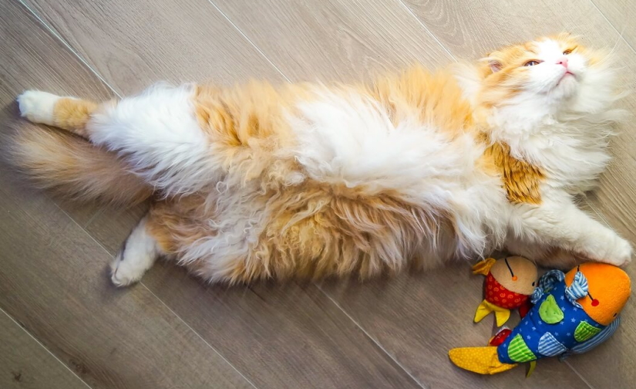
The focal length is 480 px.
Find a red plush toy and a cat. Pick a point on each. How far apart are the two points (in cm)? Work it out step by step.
Red plush toy: pixel (506, 287), depth ≈ 59.3 cm
Cat: pixel (348, 167), depth ≈ 51.1 cm
Difference in the image plane ≈ 24.4 cm
Depth difference = 59.3 − 51.1 = 8.2 cm
Distance = √(difference in the image plane² + depth difference²) = √(24.4² + 8.2²) = 25.7 cm
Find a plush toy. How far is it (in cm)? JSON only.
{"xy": [556, 320], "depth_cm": 57.1}
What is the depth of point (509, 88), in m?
0.548
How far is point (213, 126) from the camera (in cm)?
49.9
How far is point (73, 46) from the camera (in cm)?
58.2
